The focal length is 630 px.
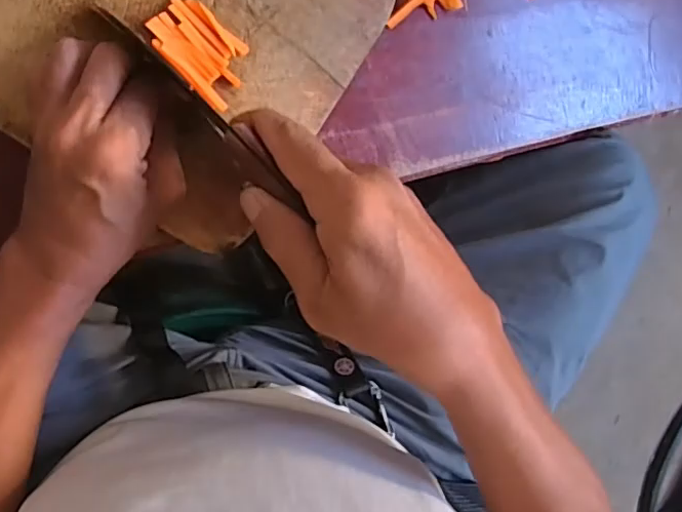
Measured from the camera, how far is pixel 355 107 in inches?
17.23

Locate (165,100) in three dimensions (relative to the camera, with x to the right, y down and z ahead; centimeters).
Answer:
(-9.2, -8.5, 32.5)

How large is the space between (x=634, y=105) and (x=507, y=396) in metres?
0.378

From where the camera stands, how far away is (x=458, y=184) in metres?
0.542

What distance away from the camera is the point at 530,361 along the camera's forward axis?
0.480m

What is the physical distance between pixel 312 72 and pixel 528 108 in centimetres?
20.7

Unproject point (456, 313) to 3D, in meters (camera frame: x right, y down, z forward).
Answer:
(0.055, 0.026, 0.290)

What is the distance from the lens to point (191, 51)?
35.6 centimetres

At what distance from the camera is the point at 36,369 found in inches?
12.56

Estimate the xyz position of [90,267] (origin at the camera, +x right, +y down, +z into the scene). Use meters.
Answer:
(-0.134, 0.006, 0.319)

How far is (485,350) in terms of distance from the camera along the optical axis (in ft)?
0.987

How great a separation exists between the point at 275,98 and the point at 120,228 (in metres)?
0.133

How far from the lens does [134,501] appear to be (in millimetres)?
271

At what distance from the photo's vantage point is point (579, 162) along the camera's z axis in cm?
49.7

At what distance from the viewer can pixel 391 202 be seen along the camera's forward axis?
28.7 cm

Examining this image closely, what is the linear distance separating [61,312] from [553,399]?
1.281 ft
